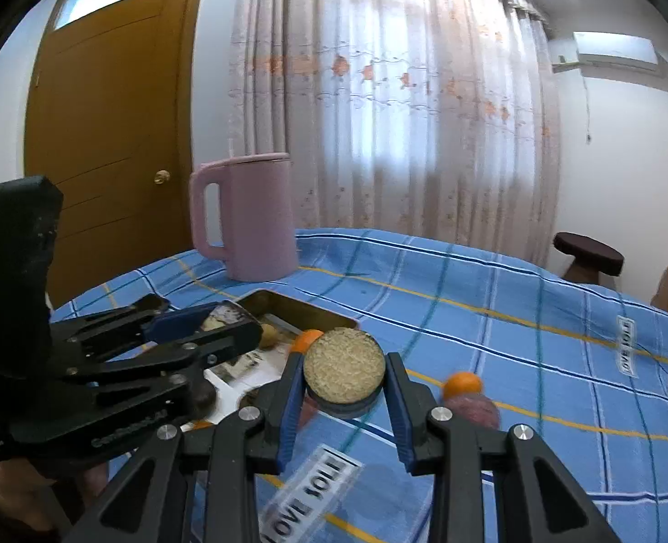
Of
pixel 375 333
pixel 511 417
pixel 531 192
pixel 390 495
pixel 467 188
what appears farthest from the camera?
pixel 531 192

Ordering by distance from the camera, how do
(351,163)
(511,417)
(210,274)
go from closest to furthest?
1. (511,417)
2. (210,274)
3. (351,163)

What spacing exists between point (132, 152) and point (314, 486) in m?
1.17

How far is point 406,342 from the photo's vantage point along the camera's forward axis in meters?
0.30

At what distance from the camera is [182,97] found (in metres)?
0.83

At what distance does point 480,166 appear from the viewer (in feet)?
4.54

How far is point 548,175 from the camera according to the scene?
1.66m

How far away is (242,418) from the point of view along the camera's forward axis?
0.07 meters

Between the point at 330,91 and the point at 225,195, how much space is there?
0.85 m

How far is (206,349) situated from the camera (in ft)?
0.40

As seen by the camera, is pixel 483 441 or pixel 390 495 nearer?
pixel 483 441

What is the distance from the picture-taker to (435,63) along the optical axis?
1.09 meters

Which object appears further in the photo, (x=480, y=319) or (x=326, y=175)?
(x=326, y=175)

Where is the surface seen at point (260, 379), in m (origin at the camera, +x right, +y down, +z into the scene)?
(-0.073, 0.105, 0.254)

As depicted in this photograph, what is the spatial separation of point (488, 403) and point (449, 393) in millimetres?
48

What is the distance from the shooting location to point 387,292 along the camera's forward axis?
16.21 inches

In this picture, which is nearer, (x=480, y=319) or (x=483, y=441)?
(x=483, y=441)

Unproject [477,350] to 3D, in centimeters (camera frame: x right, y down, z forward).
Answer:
(16.3, 8.8, 27.8)

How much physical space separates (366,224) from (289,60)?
812 millimetres

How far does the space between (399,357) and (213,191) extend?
105.2cm

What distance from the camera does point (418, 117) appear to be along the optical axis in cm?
117.1

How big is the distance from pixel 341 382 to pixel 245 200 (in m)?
0.39

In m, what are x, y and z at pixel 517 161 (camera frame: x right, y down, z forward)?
(1.294, -0.809, 1.565)
